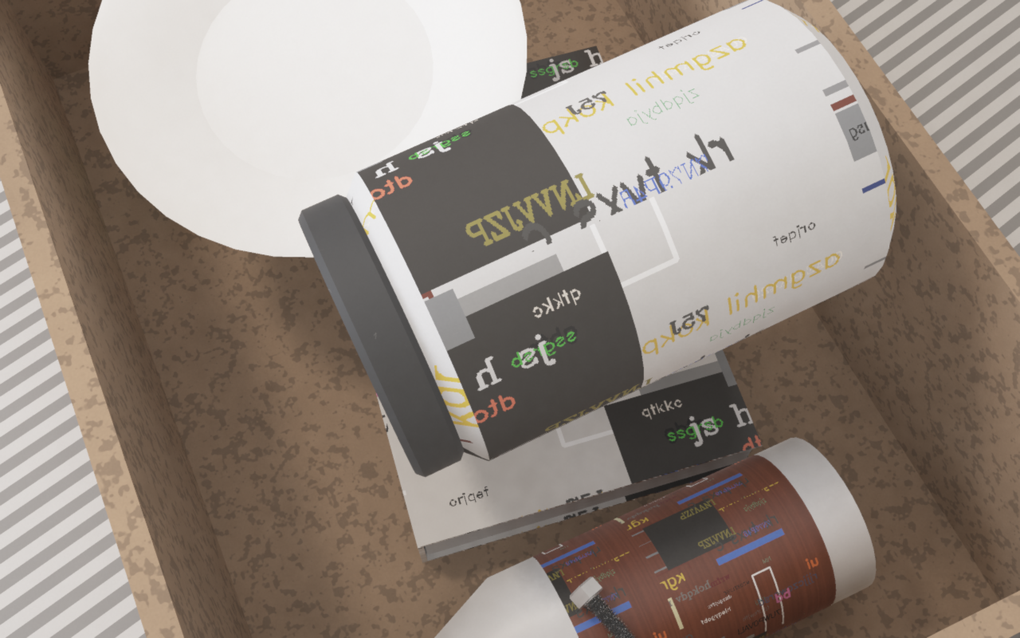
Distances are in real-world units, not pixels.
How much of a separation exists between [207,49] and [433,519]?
0.602ft

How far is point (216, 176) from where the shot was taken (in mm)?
389

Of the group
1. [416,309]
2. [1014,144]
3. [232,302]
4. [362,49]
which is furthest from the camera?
[1014,144]

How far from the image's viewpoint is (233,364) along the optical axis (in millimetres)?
446

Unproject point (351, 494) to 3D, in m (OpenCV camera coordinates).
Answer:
(-0.058, 0.064, 0.424)

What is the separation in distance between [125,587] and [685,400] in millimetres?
212

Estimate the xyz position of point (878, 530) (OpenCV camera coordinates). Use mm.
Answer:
(133, 76, 416)

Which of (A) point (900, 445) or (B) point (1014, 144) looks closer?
(A) point (900, 445)

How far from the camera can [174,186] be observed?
0.382m

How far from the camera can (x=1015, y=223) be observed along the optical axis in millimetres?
474

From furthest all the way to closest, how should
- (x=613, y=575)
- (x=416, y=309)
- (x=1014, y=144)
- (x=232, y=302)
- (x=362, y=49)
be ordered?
(x=1014, y=144) > (x=232, y=302) > (x=362, y=49) > (x=613, y=575) > (x=416, y=309)

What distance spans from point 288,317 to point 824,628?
0.758ft

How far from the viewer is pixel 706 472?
1.394 feet

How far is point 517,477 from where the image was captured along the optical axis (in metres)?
0.403

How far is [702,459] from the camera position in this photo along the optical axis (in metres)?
0.405

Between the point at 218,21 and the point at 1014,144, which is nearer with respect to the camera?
the point at 218,21

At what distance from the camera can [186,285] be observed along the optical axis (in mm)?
461

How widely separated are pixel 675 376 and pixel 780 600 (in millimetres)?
92

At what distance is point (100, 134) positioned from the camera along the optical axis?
0.492m

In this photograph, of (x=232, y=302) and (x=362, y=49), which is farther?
(x=232, y=302)

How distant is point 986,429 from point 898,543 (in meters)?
0.066

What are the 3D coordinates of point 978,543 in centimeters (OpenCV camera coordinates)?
(16.4, 7.8, 40.3)

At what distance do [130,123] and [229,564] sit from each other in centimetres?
15.8
